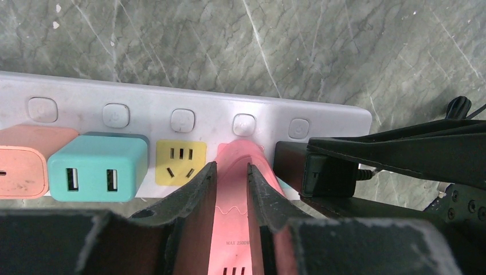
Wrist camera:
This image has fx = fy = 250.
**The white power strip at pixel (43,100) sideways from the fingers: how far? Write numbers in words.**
Left by eleven centimetres.

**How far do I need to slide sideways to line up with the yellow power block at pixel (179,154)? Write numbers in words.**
Left by four centimetres.

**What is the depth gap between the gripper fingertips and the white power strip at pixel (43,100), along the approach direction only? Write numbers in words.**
Three centimetres.

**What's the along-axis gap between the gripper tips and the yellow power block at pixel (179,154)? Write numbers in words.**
Two centimetres.

